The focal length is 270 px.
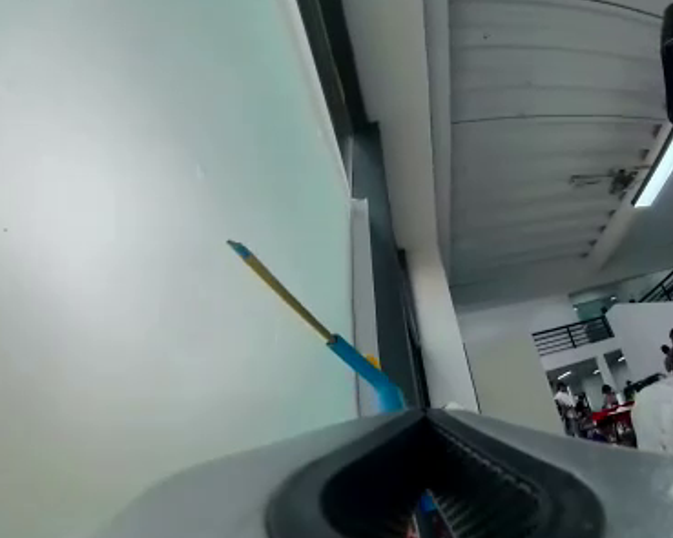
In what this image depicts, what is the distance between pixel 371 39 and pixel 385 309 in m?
1.012

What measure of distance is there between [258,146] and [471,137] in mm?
1569

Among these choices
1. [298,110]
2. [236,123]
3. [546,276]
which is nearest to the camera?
[236,123]

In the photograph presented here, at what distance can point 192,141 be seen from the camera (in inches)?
8.81

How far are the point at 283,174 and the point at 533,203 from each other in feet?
7.173

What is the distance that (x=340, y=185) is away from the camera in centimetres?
76.1

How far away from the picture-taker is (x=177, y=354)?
0.590 ft

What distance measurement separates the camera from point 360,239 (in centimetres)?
76.8

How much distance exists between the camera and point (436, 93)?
1.110 meters

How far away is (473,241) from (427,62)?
166.2cm

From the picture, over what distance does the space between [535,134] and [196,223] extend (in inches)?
76.23

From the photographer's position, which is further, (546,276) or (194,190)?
(546,276)

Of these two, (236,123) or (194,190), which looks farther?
(236,123)

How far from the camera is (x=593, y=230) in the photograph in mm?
1967

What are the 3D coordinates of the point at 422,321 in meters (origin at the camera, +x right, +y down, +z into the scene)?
(0.502, 0.322, 1.568)

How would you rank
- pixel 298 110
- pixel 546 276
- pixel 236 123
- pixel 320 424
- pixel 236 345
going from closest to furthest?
pixel 236 345, pixel 236 123, pixel 320 424, pixel 298 110, pixel 546 276

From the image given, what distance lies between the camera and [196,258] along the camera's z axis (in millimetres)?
217

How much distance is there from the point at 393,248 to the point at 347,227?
0.469ft

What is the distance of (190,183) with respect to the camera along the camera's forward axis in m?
0.220

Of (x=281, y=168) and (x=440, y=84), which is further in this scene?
(x=440, y=84)

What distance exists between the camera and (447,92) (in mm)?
1096

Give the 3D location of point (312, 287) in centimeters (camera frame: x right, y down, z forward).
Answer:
(-3.8, 2.9, 44.6)

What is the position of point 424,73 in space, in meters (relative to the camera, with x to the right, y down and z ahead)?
(0.317, -0.827, 0.969)
